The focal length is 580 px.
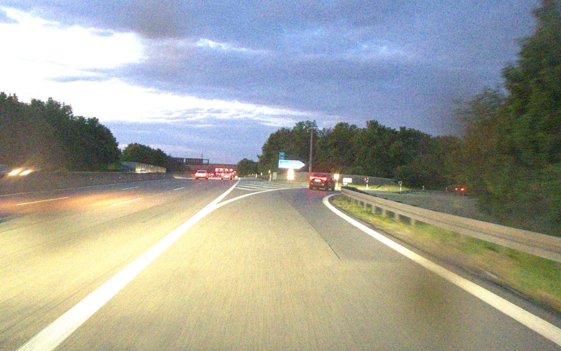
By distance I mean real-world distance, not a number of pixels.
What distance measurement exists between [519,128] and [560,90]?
171 cm

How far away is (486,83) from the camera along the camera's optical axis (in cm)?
2032

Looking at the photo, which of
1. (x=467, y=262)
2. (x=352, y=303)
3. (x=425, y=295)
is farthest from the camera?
(x=467, y=262)

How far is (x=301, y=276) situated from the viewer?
8.21 metres

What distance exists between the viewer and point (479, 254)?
1055cm

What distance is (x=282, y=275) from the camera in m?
8.25

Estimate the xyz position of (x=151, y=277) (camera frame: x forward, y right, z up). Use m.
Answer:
(7.95, -1.78, -1.34)

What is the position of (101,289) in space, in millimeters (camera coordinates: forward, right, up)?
(7098, -2201, -1334)

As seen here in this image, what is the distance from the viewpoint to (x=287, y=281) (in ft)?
25.7

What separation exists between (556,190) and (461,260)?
242 inches

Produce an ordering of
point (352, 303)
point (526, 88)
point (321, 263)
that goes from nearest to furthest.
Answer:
point (352, 303), point (321, 263), point (526, 88)

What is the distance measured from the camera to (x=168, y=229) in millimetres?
14171

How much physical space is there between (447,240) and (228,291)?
6.96 metres

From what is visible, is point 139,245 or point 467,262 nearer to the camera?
point 467,262

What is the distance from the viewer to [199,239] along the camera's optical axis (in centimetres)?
1237

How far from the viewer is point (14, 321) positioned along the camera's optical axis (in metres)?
5.67

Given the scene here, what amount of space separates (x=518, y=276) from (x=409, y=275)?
1554 mm

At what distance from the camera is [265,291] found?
7.17 m

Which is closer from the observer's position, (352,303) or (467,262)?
(352,303)

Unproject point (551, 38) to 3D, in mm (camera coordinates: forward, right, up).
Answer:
(18510, 8695, 4176)

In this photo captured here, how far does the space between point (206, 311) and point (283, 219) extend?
11679 mm

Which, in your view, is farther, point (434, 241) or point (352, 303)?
point (434, 241)

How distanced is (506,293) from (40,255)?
7366mm
